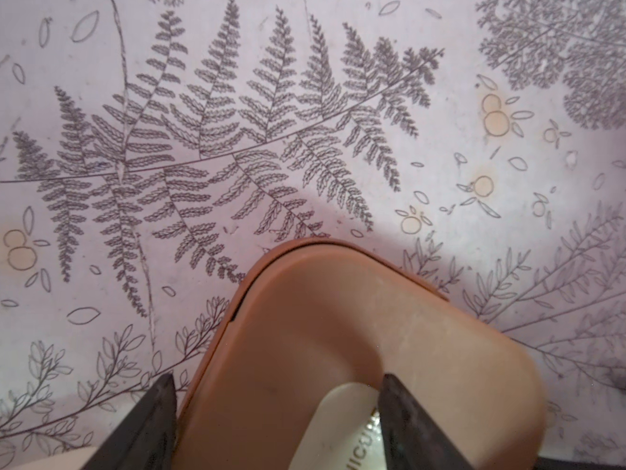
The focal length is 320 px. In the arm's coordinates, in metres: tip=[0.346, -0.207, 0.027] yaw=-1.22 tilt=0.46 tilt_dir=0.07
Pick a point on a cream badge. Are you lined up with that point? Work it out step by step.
Cream badge: at (345, 409)
Where the gripper would land: (276, 357)
Error right in the picture ≈ 0.016 m
Error up in the picture ≈ 0.000 m
Picture right, in the arm's axes = (cos(yaw), sin(yaw)) = (cos(-1.22), sin(-1.22)) = (0.344, -0.939)
Picture up, in the arm's axes = (-sin(yaw), cos(yaw)) = (0.939, 0.344)
Move = error right · picture right + error up · picture up = 0.016 · (0.344, -0.939) + 0.000 · (0.939, 0.344) = (0.006, -0.015) m
Goal = tip + move = (0.346, -0.207) + (0.006, -0.015) = (0.352, -0.222) m
Length of the move = √(0.006² + (-0.015)²) = 0.016 m
Lined up (within 0.02 m)? 0.016 < 0.02, so yes
